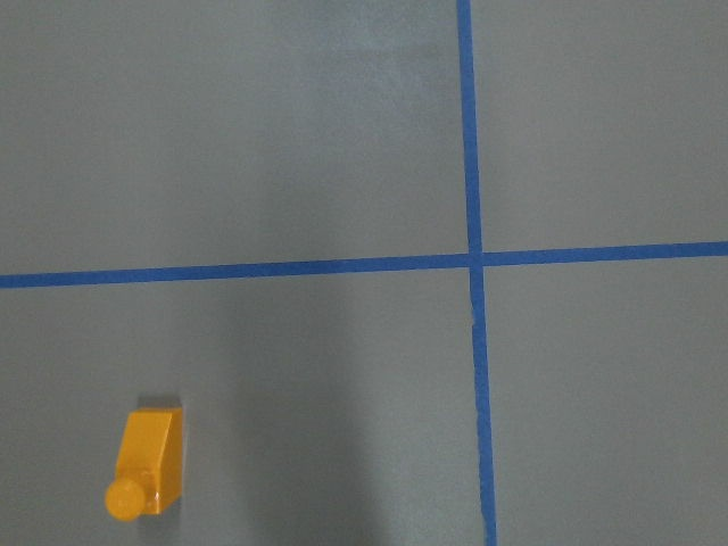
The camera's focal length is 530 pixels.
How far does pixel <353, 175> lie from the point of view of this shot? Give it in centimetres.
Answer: 38.5 centimetres
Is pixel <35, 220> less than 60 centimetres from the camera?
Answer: Yes
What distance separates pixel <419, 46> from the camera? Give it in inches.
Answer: 15.2 inches
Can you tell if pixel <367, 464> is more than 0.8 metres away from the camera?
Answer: No
